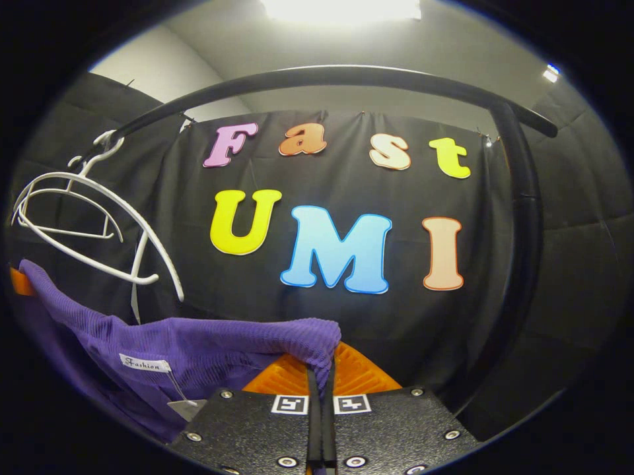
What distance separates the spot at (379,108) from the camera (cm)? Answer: The depth of the spot at (379,108) is 195.7 cm.
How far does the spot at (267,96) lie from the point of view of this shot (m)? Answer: Seen from the camera, the spot at (267,96) lies at a depth of 2.011 m.
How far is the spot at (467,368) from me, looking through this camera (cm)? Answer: Relative to the camera, the spot at (467,368) sits at a depth of 51.8 cm.
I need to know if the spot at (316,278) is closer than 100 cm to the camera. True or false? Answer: True
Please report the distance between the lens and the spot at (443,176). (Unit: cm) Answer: The spot at (443,176) appears at a camera distance of 72.9 cm.
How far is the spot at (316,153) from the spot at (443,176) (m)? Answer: The straight-line distance between the spot at (316,153) and the spot at (443,176) is 0.550 m.
